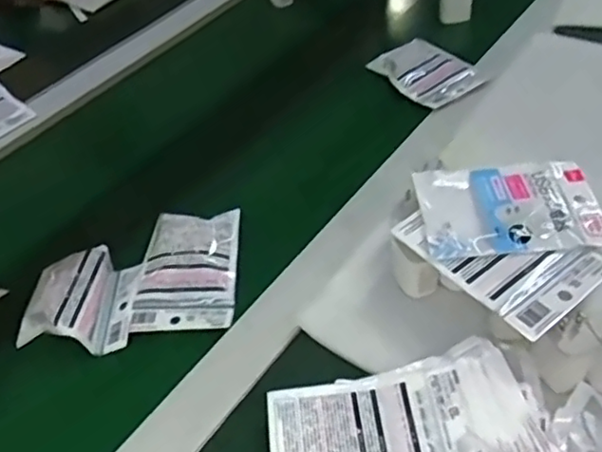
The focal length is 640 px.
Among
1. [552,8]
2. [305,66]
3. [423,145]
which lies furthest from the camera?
[305,66]

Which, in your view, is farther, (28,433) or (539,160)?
(539,160)

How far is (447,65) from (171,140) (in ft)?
1.717

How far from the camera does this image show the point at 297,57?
1.008m

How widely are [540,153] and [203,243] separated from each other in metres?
0.724

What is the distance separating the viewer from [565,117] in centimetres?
98.6

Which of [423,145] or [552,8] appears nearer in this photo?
[423,145]

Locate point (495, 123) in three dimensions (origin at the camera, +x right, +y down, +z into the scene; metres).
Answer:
(0.345, -0.182, 1.144)

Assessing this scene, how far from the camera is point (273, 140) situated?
105.8cm

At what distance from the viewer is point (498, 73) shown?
1.052 metres

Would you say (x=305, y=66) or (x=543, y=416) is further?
(x=305, y=66)

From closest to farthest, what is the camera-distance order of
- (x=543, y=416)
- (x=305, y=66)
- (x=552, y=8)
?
1. (x=543, y=416)
2. (x=552, y=8)
3. (x=305, y=66)

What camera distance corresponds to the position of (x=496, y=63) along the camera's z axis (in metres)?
1.046

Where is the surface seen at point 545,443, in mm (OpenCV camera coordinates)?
(161, 143, 423)

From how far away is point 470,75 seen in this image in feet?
2.507

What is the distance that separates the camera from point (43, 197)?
0.810 meters

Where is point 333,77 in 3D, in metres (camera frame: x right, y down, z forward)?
(0.050, -0.228, 0.985)

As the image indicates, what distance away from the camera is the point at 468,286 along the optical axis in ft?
1.542

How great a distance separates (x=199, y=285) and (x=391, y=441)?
22.5 cm

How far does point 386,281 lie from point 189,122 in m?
0.658

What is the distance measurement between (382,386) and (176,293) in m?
0.210

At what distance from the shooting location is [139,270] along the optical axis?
607mm

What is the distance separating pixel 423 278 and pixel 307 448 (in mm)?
169
